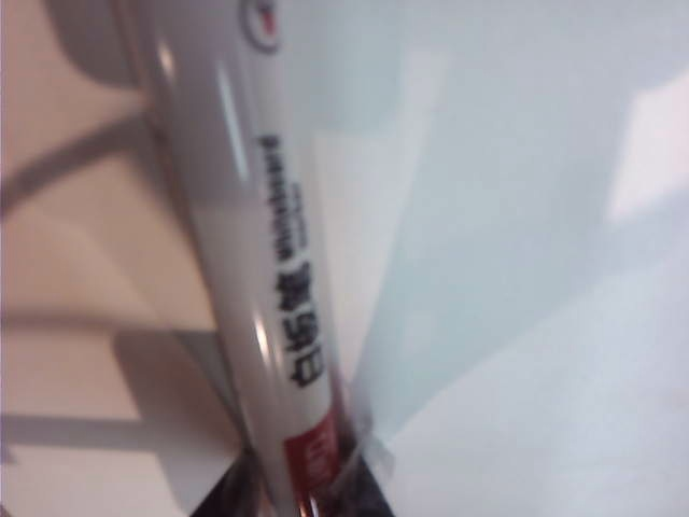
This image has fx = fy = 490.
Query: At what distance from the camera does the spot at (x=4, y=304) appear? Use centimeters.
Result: ~8.6 cm
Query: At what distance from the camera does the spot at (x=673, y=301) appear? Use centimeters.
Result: ~8.0 cm
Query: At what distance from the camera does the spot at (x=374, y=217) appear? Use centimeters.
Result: ~7.4 cm
